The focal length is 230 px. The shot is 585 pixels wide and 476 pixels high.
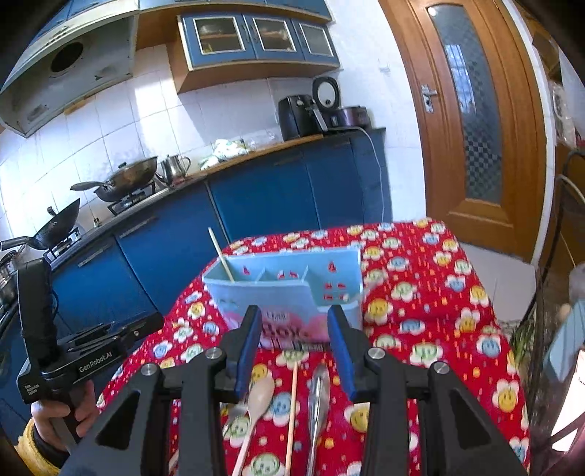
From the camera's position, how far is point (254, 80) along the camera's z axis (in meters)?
1.159

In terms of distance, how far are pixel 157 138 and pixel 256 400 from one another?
4.227 feet

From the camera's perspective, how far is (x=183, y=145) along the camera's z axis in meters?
1.049

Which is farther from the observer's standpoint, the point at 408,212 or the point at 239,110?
the point at 408,212

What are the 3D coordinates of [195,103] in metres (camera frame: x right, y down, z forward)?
(-0.575, -0.880, 1.002)

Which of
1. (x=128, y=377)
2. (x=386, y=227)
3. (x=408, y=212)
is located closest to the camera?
(x=128, y=377)

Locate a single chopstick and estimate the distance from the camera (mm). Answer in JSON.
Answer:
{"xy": [291, 414], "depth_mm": 190}

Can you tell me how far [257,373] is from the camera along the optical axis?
0.819 feet

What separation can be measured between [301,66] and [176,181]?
3.527ft

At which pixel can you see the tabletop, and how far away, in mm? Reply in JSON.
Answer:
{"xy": [421, 278], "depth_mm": 313}

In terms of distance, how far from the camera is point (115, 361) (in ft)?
0.386

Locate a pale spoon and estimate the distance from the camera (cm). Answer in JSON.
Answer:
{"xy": [258, 399], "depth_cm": 20.9}

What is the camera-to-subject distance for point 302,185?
1.010m

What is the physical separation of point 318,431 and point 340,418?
26mm

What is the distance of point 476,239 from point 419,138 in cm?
76.1

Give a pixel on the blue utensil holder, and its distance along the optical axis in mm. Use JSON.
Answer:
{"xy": [282, 293], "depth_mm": 228}

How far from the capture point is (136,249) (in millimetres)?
629

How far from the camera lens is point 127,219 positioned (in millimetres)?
586

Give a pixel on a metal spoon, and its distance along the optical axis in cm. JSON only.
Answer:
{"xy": [317, 392], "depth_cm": 20.8}

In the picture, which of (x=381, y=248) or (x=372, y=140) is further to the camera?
(x=372, y=140)

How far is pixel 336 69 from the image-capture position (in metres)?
1.236

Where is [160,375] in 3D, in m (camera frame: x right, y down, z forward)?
(-0.049, 0.045, 0.064)
